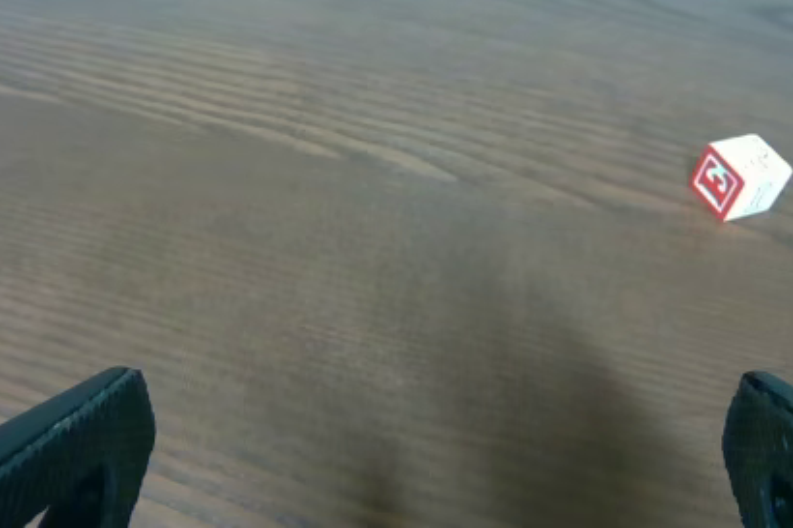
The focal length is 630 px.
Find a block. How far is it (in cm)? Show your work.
Position in the image: (741, 176)
Opposite edges: (708, 146), (768, 206)
Apparent size = sqrt((768 - 708)^2 + (206 - 146)^2) = 85 px
Physical size ≈ 4.4 cm
Depth = focal length * physical size / apparent size = 630 * 4.4 / 85 = 32.6 cm
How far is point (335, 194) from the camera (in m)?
0.31
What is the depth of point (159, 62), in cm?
37.6
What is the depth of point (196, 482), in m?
0.21
